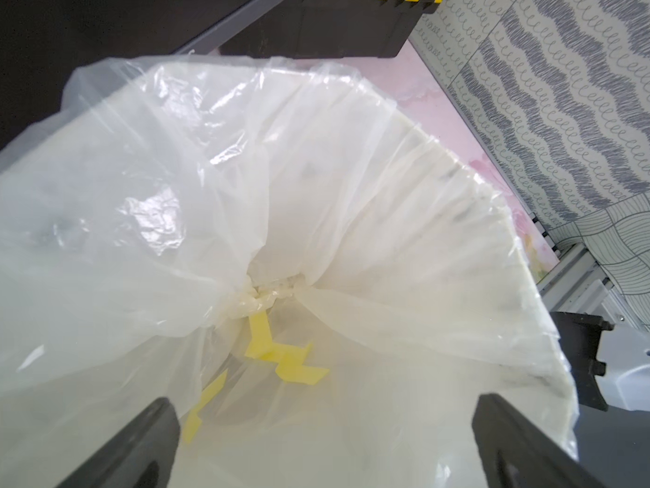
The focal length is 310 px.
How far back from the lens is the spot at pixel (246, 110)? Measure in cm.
around 14 centimetres
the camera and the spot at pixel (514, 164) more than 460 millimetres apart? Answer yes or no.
yes
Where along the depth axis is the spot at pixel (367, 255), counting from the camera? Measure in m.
around 0.23 metres
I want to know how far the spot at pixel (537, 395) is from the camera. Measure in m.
around 0.14 metres
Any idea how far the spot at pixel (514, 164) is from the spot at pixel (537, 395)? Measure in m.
around 0.64 metres
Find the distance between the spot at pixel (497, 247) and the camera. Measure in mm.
around 157 millimetres
